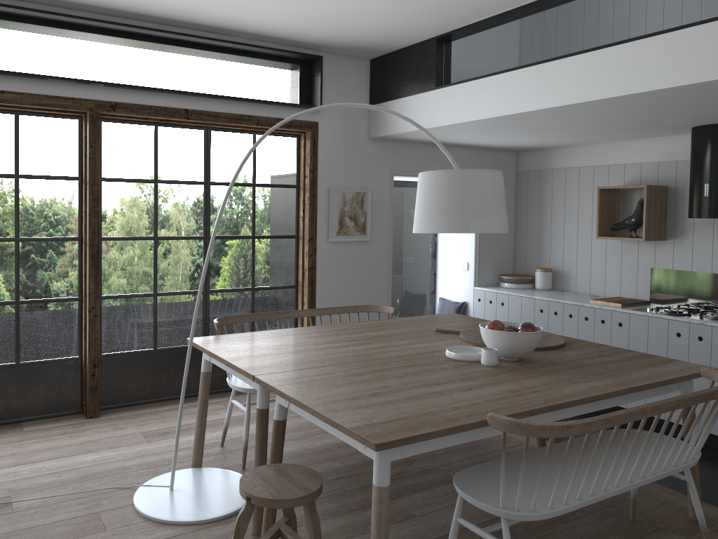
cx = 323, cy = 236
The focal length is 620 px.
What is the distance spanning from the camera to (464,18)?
4.32 metres

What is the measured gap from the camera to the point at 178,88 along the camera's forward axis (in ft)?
15.6

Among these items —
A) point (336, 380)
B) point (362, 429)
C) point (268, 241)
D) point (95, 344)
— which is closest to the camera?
point (362, 429)

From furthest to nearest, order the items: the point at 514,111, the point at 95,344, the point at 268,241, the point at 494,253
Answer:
1. the point at 494,253
2. the point at 268,241
3. the point at 95,344
4. the point at 514,111

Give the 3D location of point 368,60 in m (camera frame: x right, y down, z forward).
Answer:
(0.40, -1.56, 5.50)

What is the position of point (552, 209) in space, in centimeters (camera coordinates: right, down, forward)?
(227, -26, 613)

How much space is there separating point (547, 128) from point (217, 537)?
366 centimetres

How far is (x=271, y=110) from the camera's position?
5.03m

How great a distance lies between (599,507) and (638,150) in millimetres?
3339

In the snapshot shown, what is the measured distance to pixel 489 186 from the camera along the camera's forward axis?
279 centimetres

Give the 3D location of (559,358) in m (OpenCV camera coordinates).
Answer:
(1.21, 0.63, 3.17)

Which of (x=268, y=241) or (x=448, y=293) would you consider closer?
(x=268, y=241)

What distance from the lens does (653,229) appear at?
16.6 ft

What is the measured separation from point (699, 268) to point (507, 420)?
12.3ft

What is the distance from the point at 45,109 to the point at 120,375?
1.98 m

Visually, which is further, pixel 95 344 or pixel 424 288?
pixel 424 288

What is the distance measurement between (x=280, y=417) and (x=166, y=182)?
258cm

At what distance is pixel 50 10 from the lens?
4.17 metres

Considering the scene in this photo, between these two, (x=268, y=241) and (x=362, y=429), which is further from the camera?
(x=268, y=241)

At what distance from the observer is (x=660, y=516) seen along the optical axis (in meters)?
3.07

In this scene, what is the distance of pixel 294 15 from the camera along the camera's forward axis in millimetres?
4305

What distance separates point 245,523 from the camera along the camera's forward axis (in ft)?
7.59

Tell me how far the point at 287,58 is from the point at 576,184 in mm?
2970
